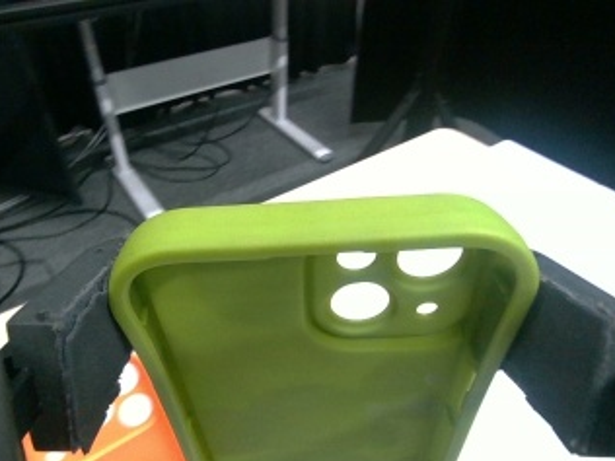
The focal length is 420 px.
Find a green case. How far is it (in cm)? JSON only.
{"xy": [300, 382], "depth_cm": 9.6}
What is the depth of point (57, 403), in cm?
6.6
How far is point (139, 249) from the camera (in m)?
0.070
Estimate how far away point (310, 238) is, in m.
0.067
